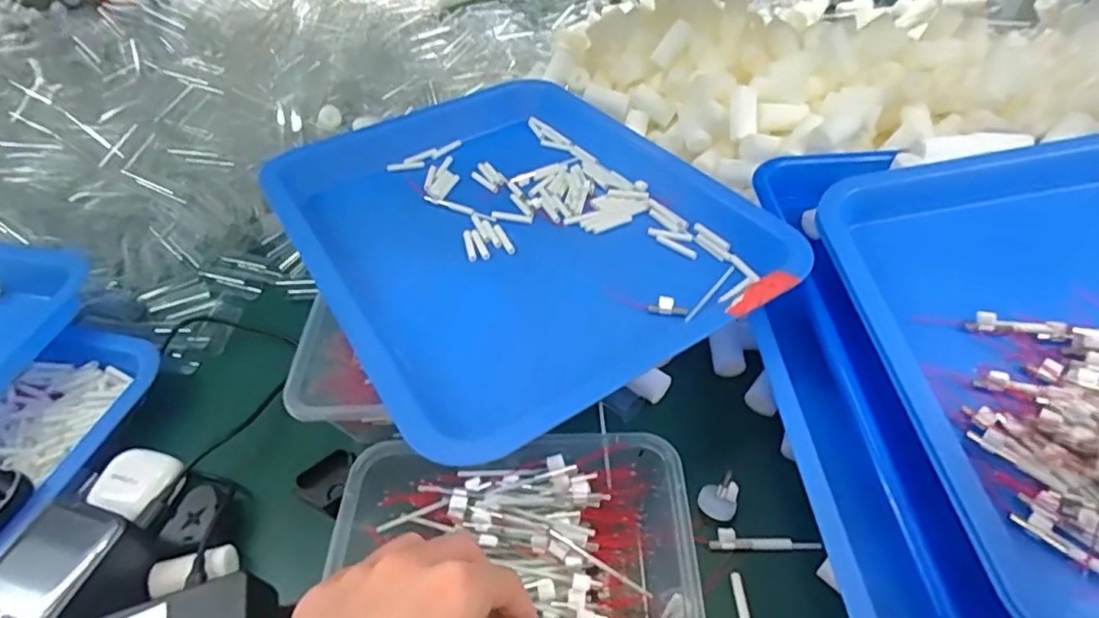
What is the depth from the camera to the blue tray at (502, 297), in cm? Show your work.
Edge pixels: (401, 437), (782, 220)
Physical span across the line of sight ~ 31.4 cm
Span in pixels = sqrt((782 - 401)**2 + (437 - 220)**2) = 438 px
Focal length ~ 590 px
Distance = focal length * physical span / span in pixels = 590 * 31.4 / 438 = 42.3 cm
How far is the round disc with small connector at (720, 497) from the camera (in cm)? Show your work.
Edge pixels: (727, 471), (727, 523)
Physical span across the line of sight ~ 2.9 cm
Span in pixels = 523 - 471 = 52 px
Distance = focal length * physical span / span in pixels = 590 * 2.9 / 52 = 32.9 cm
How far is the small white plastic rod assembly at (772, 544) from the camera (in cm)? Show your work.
Edge pixels: (707, 544), (821, 544)
Physical span across the line of sight ~ 6.2 cm
Span in pixels = 821 - 707 = 114 px
Distance = focal length * physical span / span in pixels = 590 * 6.2 / 114 = 32.1 cm
